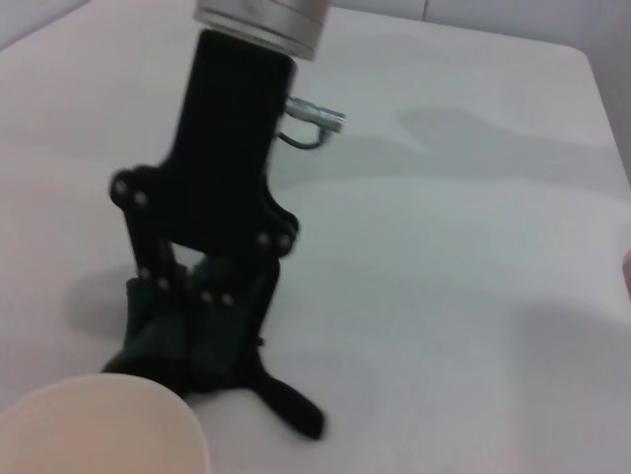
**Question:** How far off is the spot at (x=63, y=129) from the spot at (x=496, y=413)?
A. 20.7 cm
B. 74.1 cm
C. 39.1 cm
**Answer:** C

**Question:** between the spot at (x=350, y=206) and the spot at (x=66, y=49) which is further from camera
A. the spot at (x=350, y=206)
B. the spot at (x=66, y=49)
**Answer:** B

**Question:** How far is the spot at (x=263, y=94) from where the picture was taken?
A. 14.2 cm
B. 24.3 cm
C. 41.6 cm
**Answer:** B

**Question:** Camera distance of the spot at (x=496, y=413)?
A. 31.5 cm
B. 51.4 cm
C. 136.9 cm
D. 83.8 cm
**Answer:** A

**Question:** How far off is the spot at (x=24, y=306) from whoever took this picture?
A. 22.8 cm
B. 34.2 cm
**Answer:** B

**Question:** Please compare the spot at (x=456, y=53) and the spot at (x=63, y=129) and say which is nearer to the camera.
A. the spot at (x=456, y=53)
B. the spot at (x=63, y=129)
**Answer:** B

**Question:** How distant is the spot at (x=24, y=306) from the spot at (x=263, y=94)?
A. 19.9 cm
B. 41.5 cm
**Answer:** A

